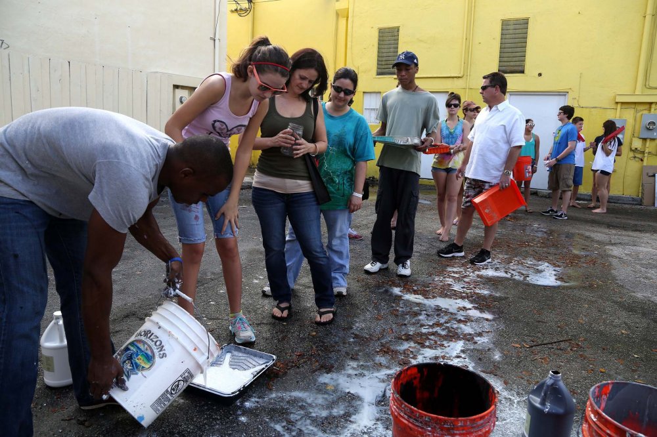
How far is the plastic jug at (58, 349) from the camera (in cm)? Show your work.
Edges: (53, 312), (64, 387)
Physical size ~ 39.0 cm
Size in the image = sqrt((64 - 53)**2 + (387 - 312)**2) = 76 px
Focal length ~ 480 px
Distance = focal length * physical size / size in the image = 480 * 39.0 / 76 = 246.3 cm
